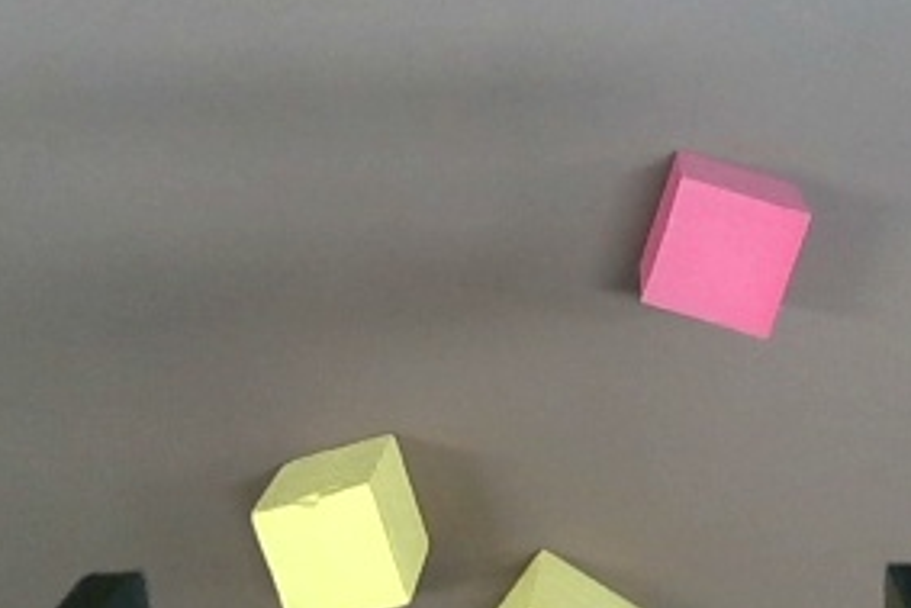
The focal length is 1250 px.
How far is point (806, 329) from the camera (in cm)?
60.6
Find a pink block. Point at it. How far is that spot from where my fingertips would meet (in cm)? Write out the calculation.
Where the fingertips would meet: pixel (521, 587), depth ~ 16.4 cm
Pink block: pixel (735, 223), depth ~ 53.7 cm
Ahead = object depth - fingertip depth = 53.7 - 16.4 = 37.3 cm
Right of the fingertips ~ 6.8 cm
Down from the fingertips ~ -2.1 cm
Distance = sqrt(ahead**2 + right**2 + down**2) = sqrt(37.3**2 + 6.8**2 + (-2.1)**2) = 38.0 cm
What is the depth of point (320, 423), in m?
0.624
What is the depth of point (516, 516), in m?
0.628
